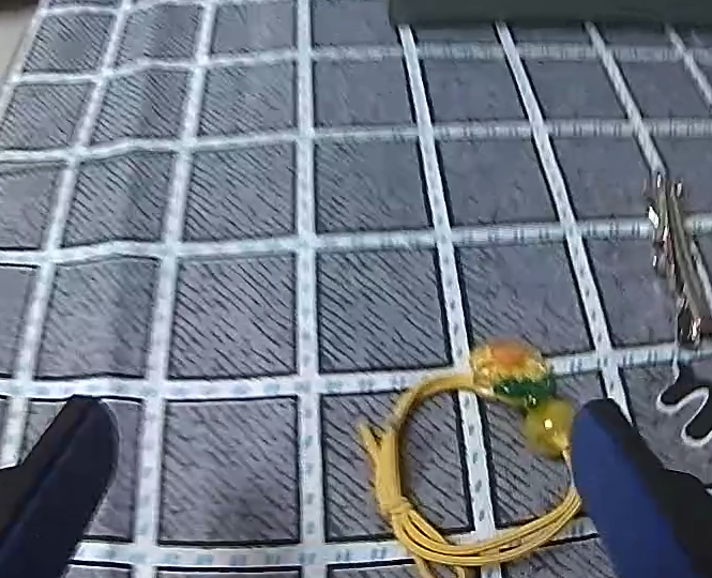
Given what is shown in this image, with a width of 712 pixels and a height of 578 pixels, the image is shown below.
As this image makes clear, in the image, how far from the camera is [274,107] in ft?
0.71

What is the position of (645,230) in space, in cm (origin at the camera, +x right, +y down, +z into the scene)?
(9.0, -1.7, 19.1)

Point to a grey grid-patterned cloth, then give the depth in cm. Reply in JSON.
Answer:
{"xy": [224, 191], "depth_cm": 19.7}

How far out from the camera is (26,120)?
0.21m

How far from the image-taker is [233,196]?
0.642ft

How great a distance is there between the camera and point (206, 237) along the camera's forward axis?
0.19 m

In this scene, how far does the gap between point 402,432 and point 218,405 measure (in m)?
0.04

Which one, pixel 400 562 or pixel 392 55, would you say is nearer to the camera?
pixel 400 562

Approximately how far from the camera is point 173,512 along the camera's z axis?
0.14 metres

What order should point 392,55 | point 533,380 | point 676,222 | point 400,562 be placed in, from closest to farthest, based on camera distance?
1. point 400,562
2. point 533,380
3. point 676,222
4. point 392,55

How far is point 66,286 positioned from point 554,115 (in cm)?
16.8

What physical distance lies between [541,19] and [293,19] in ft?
0.33

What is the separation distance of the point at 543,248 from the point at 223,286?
0.301ft

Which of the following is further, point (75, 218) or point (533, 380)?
point (75, 218)

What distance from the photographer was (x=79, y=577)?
135 millimetres

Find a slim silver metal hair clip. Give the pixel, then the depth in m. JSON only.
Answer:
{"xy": [677, 260], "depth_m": 0.178}

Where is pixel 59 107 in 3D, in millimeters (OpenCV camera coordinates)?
(-109, -65, 218)

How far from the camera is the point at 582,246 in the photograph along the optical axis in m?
0.19

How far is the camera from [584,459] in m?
0.10
